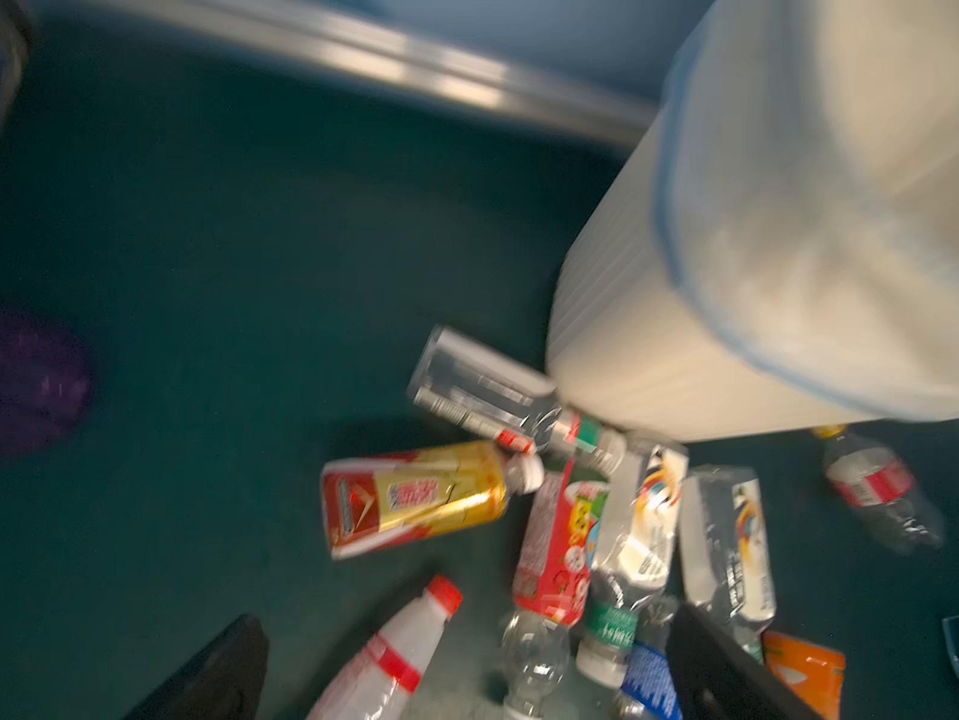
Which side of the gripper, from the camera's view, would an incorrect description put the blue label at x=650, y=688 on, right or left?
left
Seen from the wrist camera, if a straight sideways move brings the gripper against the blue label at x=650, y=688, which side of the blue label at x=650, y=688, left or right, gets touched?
left
